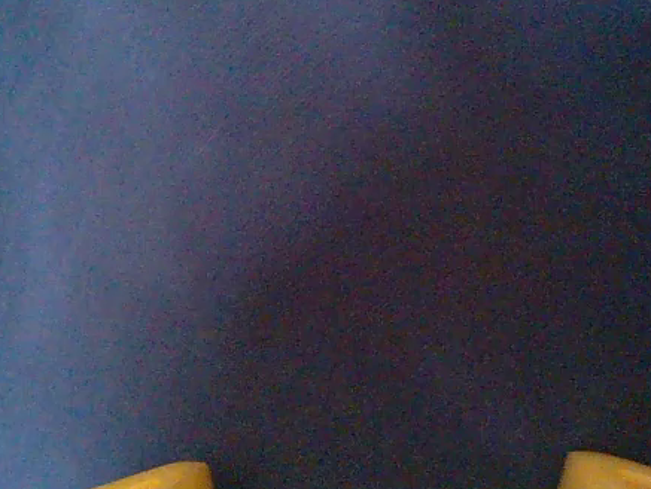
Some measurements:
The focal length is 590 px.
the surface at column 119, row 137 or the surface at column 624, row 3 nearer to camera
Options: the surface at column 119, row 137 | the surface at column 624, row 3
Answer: the surface at column 624, row 3
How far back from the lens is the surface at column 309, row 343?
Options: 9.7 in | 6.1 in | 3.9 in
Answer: 3.9 in
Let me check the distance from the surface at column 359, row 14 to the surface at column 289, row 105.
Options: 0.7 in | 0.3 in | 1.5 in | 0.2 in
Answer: 0.7 in
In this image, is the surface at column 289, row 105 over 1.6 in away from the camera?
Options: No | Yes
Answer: Yes
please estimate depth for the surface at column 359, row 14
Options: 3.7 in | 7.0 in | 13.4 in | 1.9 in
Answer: 3.7 in
